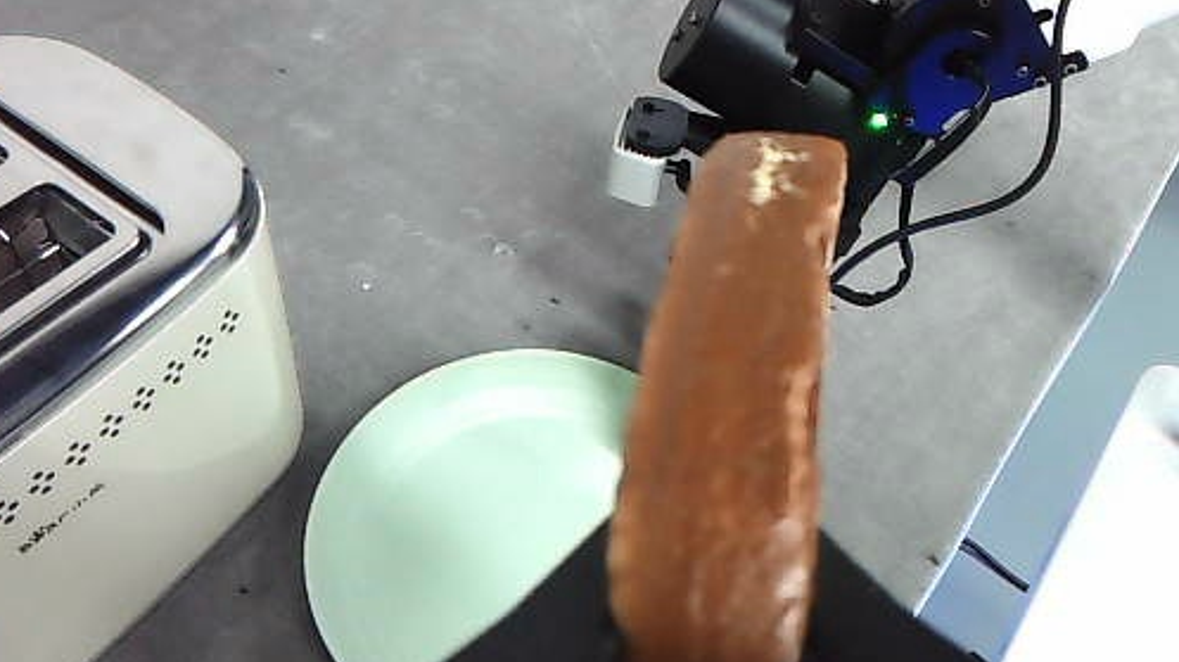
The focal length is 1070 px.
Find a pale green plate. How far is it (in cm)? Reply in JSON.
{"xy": [480, 470], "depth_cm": 53.1}
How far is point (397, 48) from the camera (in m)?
0.70
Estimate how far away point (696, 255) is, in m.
0.10
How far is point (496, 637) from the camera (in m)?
0.09
